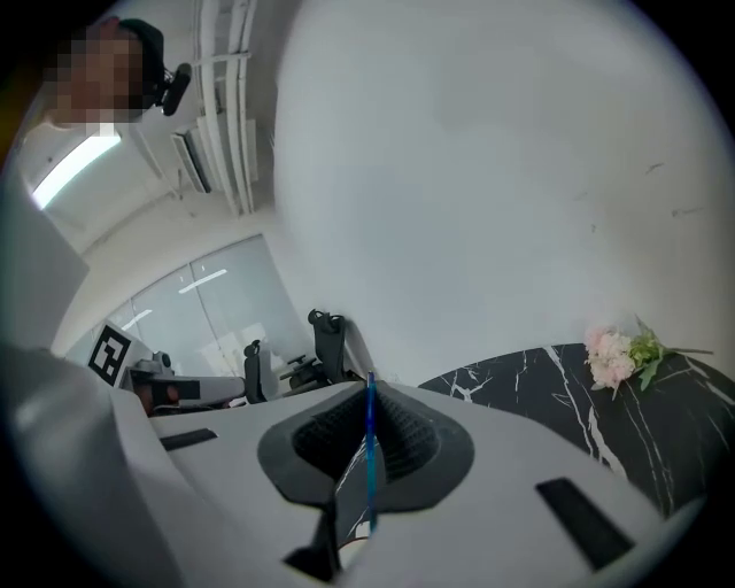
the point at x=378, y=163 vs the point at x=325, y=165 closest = The point at x=378, y=163.
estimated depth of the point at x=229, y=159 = 1.3 meters.
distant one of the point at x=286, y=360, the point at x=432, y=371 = The point at x=286, y=360.
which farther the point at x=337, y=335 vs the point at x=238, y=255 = The point at x=238, y=255.
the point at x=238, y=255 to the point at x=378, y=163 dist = 2.6 meters.
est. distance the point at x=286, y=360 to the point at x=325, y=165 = 2.4 meters.
